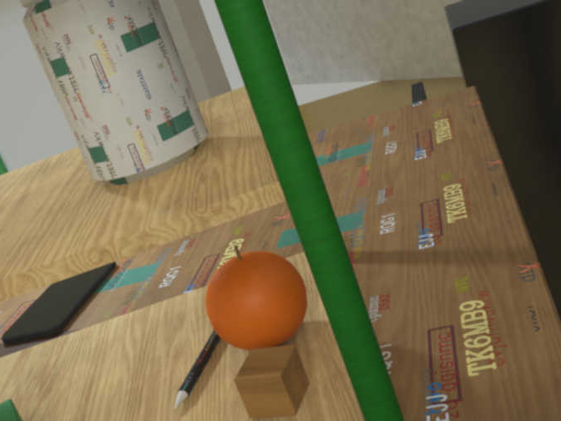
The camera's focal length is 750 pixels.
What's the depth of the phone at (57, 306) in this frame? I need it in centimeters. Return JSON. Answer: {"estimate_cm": 73.4}
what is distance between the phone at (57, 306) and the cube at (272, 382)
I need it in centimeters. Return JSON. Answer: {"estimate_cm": 37.4}
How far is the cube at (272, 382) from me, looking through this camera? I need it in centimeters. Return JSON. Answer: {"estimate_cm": 42.8}
